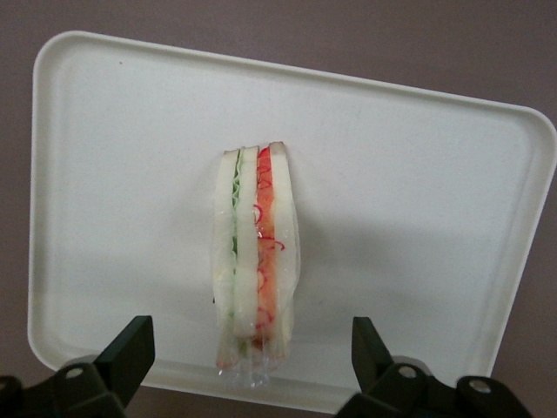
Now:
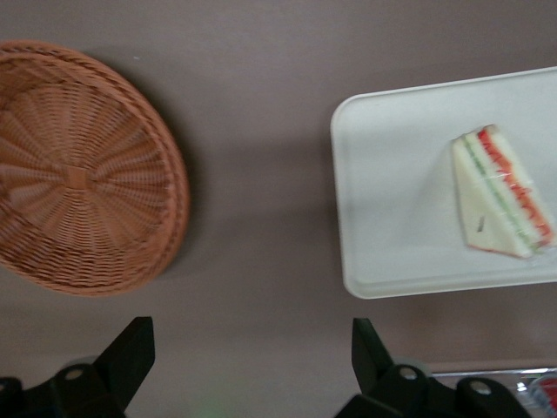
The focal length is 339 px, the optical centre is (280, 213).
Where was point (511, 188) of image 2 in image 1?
[257, 237]
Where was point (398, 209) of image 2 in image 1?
[133, 238]
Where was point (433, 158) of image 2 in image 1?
[195, 171]
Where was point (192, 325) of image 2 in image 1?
out of view
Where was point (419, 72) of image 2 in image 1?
[189, 32]
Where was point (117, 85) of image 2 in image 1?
out of view
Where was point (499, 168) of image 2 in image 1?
[256, 203]
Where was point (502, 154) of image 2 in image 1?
[272, 184]
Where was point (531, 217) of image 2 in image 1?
[259, 290]
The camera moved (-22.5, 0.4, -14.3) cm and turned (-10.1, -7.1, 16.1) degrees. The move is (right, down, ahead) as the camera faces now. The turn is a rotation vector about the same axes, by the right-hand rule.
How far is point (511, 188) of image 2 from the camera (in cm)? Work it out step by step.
Same point in image 1: (257, 237)
Lens distortion: small
Corrected for the turn = (257, 237) rotated by (10.1, 7.1, -16.1) degrees = (298, 177)
Parallax in x = 298 - 511 = -213 px
Pixels from centre = 298 - 280 = 18 px
Depth = (focal length * move right - pixels from centre * move ahead) / parallax = (339 * (-22.5) - 18 * (-14.3)) / (-213) = (-7627.5 - (-257.4)) / (-213) = -7370.1 / (-213) = 34.6 cm
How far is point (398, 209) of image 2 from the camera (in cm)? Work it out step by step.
Same point in image 1: (133, 238)
Lens distortion: small
Corrected for the turn = (133, 238) rotated by (10.1, 7.1, -16.1) degrees = (185, 211)
Parallax in x = 185 - 398 = -213 px
Pixels from centre = 185 - 280 = -95 px
Depth = (focal length * move right - pixels from centre * move ahead) / parallax = (339 * (-22.5) - (-95) * (-14.3)) / (-213) = (-7627.5 - 1358.5) / (-213) = -8986 / (-213) = 42.2 cm
